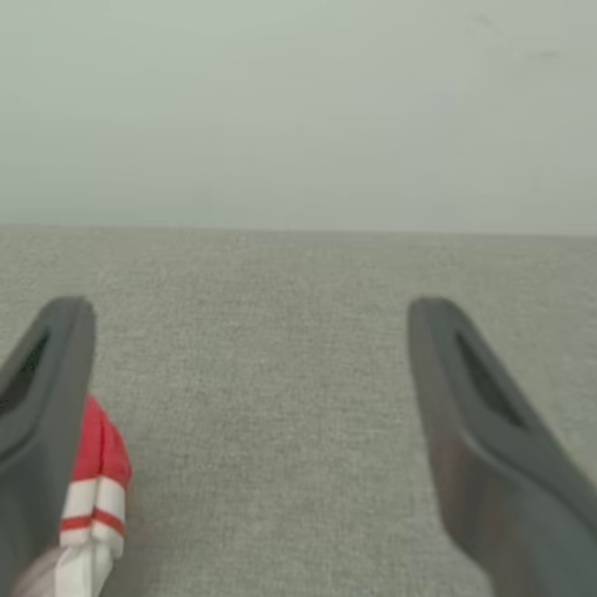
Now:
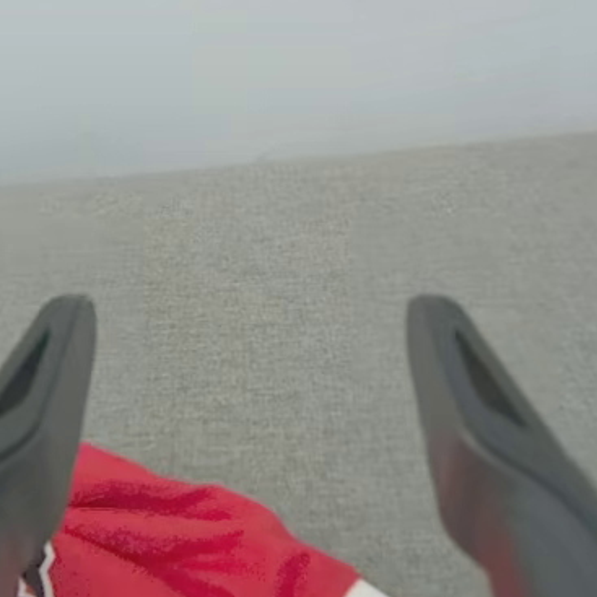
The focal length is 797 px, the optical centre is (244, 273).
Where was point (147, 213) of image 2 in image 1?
[278, 258]
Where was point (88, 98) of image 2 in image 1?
[212, 166]
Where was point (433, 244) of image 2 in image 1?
[524, 304]
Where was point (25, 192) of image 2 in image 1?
[171, 232]
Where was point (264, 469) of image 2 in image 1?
[393, 447]
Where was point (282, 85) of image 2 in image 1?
[381, 174]
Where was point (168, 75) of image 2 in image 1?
[284, 155]
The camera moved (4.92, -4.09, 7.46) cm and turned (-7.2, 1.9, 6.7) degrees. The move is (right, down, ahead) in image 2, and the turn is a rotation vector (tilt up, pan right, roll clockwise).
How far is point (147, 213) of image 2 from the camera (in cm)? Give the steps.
In image 1: (278, 258)
Lens distortion: small
Corrected for the turn = (278, 258) rotated by (7.2, -1.9, -6.7) degrees = (244, 155)
Shift in x = 244 - 147 = 97 px
Pixels from centre = 244 - 244 = 0 px
Depth = (focal length * move right - pixels from centre * move ahead) / shift = (797 * 4.92 - 0 * 7.46) / 97 = (3921.24 - 0) / 97 = 3921.24 / 97 = 40.4 cm
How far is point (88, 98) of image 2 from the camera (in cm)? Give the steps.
In image 1: (212, 166)
Lens distortion: small
Corrected for the turn = (212, 166) rotated by (7.2, -1.9, -6.7) degrees = (166, 68)
Shift in x = 166 - 88 = 78 px
Pixels from centre = 166 - 244 = -78 px
Depth = (focal length * move right - pixels from centre * move ahead) / shift = (797 * 4.92 - (-78) * 7.46) / 78 = (3921.24 - (-581.88)) / 78 = 4503.12 / 78 = 57.7 cm
